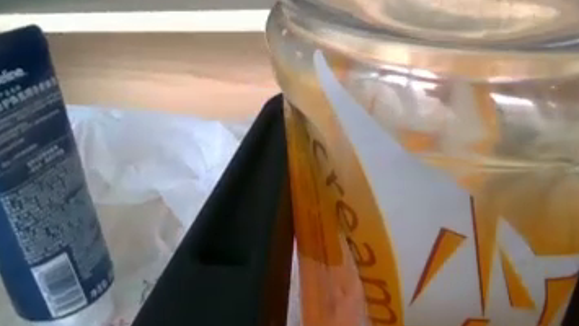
Need depth of the spot at (501, 154) from the camera.
Approximately 6.9 centimeters.
The spot at (212, 131) or the spot at (103, 308): which one is nearer the camera?
The spot at (103, 308).
Please report the distance between the lens and the spot at (388, 2).
Approximately 7.1 centimeters.
Which is nearer to the camera, would you say: the spot at (457, 69) or the spot at (92, 140)?
The spot at (457, 69).
